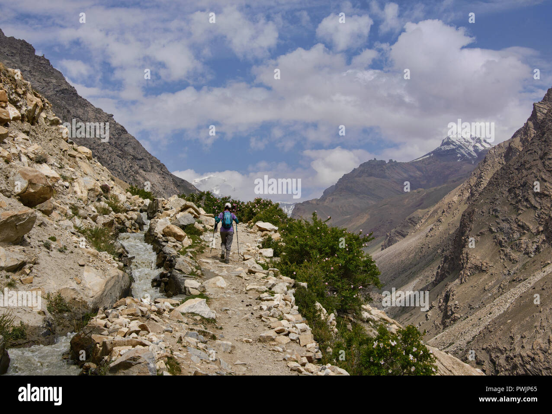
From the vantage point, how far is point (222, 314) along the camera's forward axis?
434 inches

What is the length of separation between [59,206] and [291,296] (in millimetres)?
8835

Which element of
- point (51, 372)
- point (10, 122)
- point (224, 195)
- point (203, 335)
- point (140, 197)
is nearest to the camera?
point (51, 372)

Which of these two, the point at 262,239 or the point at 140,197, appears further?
the point at 140,197

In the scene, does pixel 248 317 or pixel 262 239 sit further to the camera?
pixel 262 239

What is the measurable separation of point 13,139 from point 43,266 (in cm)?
631

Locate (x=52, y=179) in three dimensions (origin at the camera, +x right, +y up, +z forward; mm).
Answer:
(-8321, 1026, 13812)

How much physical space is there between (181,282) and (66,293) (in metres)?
4.01

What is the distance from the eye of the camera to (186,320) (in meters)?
9.60

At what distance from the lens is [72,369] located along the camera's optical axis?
6911mm

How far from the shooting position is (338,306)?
1436 cm

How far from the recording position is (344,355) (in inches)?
369

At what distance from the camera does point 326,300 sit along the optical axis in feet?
44.2

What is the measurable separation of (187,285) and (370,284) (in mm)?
8106

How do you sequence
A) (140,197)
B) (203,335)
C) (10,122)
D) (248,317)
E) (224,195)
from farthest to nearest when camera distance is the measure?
1. (224,195)
2. (140,197)
3. (10,122)
4. (248,317)
5. (203,335)

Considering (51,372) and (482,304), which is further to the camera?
(482,304)

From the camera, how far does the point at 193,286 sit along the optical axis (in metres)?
12.3

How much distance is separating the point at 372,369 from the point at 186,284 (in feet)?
21.3

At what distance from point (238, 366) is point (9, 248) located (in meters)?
6.36

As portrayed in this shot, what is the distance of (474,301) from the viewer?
232 ft

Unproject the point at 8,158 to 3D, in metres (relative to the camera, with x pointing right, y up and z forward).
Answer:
(-8.28, 1.51, 11.51)

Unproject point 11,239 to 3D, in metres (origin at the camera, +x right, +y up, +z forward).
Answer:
(-6.61, -0.81, 9.31)

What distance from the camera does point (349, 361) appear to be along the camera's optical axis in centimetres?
923
